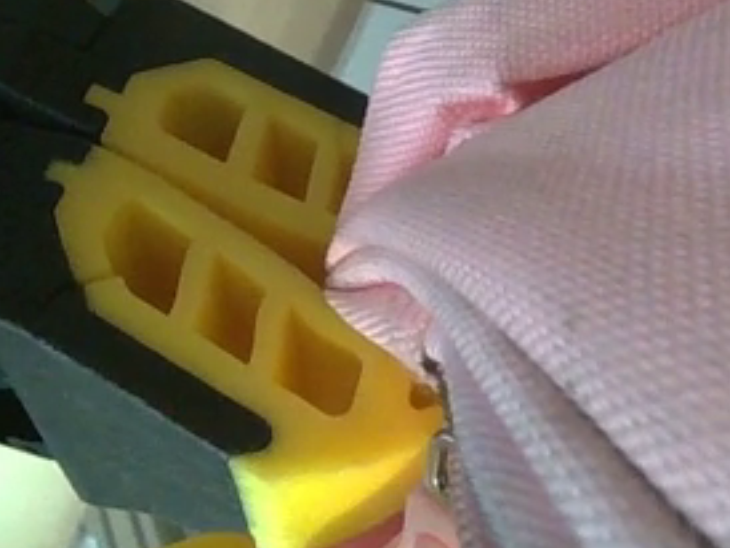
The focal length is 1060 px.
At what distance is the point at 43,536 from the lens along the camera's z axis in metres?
0.75

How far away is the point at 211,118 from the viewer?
5.52 inches

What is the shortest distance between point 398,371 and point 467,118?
3.3 centimetres

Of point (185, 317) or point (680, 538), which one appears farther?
point (185, 317)

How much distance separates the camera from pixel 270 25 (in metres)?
0.68

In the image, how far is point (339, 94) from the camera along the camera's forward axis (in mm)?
143

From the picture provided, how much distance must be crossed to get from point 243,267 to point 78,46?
3.7 centimetres

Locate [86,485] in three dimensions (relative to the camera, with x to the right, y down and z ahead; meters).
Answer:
(-0.038, 0.029, 0.147)

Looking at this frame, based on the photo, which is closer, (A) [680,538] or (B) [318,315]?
(A) [680,538]

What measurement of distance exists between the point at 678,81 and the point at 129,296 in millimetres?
66

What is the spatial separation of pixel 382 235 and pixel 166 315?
2.8 centimetres

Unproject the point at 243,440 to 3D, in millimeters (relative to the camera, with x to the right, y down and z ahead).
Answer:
(-14, 18, 119)

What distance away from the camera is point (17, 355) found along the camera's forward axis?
12.2cm

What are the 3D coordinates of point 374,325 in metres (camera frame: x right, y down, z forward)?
(0.001, 0.006, 0.126)

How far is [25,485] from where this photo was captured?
733mm

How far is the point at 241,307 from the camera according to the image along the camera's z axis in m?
0.13

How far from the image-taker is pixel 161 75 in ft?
0.45

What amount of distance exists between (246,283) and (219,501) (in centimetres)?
2.7

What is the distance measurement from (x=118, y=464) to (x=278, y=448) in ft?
0.09

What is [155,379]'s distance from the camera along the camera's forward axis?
0.12m

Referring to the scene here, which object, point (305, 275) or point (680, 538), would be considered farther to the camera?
point (305, 275)
